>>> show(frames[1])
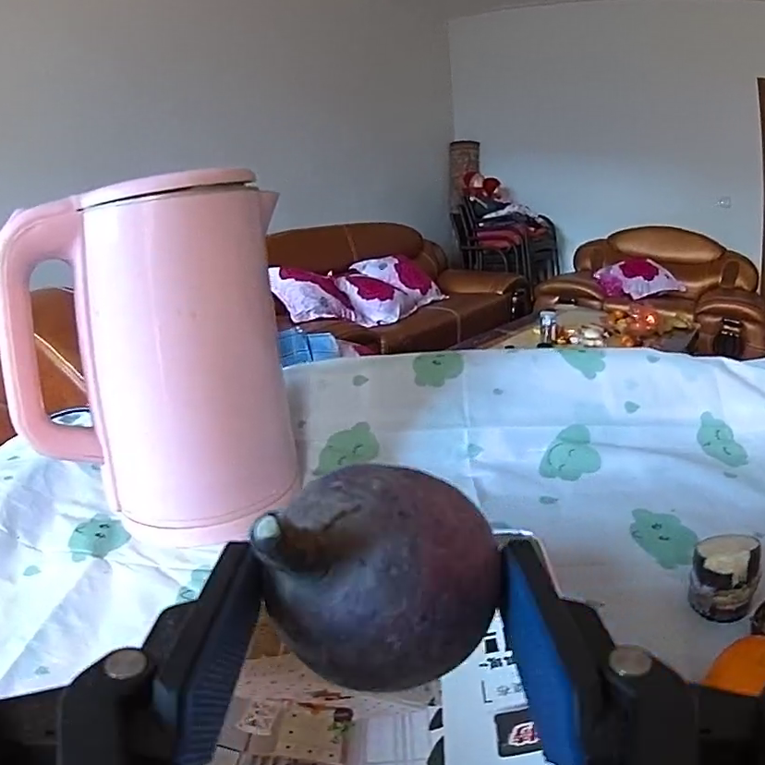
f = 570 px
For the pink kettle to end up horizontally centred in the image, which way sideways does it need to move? right
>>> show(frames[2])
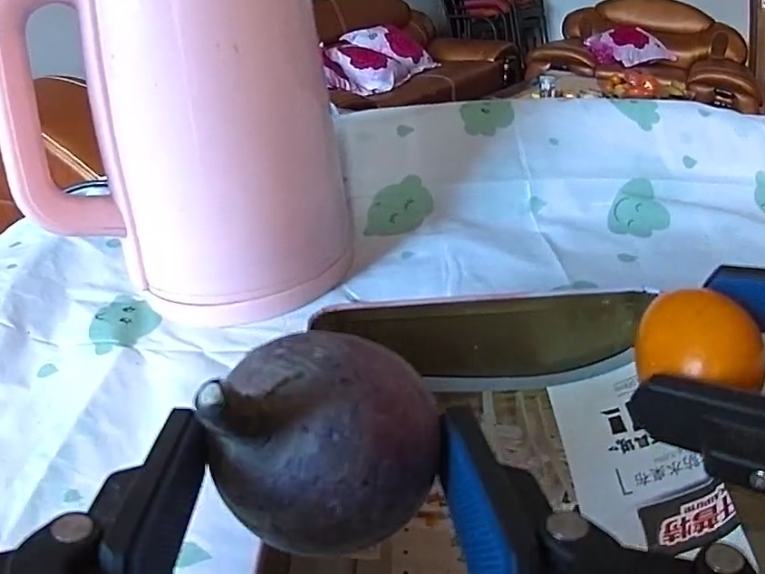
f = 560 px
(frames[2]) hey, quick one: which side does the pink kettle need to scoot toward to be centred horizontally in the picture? right
